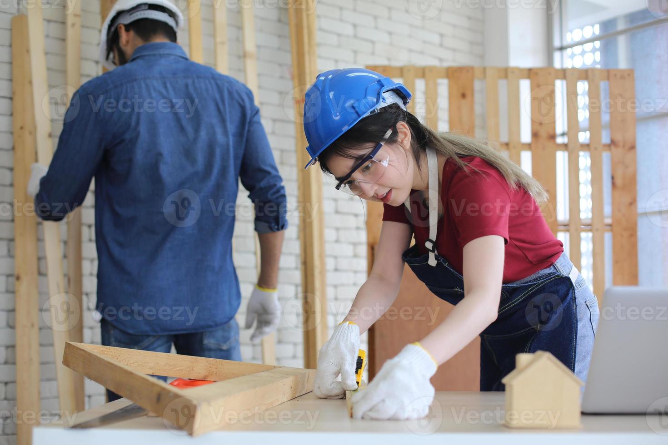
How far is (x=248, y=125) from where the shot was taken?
2.32m

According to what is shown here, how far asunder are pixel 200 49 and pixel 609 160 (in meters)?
3.23

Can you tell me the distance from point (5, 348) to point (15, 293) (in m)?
0.26

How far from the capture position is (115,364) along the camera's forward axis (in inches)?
42.3

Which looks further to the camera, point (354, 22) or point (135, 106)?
point (354, 22)

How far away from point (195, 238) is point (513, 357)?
113 cm

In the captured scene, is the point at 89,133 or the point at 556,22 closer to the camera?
the point at 89,133

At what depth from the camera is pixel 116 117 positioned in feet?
6.87

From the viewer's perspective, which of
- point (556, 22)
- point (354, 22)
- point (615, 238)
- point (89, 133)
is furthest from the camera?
point (556, 22)

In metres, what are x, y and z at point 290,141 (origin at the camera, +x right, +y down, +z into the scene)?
(-0.27, -0.49, 3.79)

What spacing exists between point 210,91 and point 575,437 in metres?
1.72

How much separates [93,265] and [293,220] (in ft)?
3.92

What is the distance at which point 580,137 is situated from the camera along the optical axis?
15.7 feet

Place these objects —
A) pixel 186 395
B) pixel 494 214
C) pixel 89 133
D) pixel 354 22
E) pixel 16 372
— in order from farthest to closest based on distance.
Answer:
pixel 354 22, pixel 16 372, pixel 89 133, pixel 494 214, pixel 186 395

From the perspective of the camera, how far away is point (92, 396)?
10.2 feet

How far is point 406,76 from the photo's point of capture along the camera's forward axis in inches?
132

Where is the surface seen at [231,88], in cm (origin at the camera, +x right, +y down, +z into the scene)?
(-37, -49, 228)

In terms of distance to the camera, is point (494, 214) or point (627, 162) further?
point (627, 162)

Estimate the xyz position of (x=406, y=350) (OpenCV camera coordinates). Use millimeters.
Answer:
(130, 229, 1116)

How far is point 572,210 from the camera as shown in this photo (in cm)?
353

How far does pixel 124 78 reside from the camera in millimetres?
2152

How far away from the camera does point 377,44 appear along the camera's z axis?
14.2 feet

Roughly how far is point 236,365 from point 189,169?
38.3 inches
